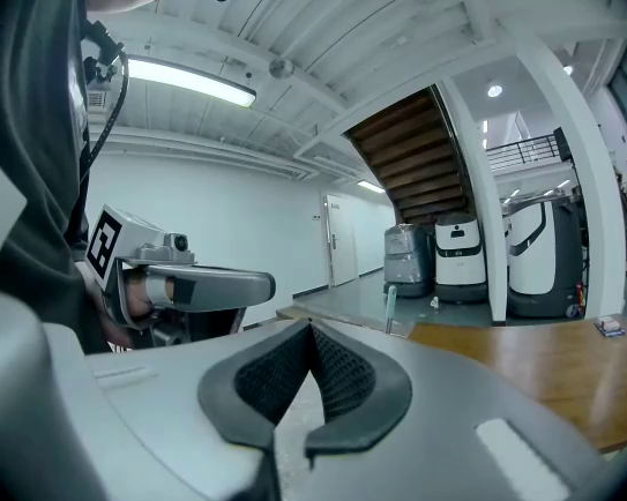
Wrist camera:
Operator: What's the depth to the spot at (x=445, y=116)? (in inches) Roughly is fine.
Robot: 59
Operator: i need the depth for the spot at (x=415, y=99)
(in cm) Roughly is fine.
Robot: 136
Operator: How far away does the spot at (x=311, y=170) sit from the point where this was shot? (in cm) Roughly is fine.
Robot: 271
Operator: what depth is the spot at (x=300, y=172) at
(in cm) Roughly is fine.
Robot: 281
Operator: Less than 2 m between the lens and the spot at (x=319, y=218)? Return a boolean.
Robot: false
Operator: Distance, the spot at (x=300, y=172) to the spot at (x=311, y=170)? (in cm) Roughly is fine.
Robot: 21
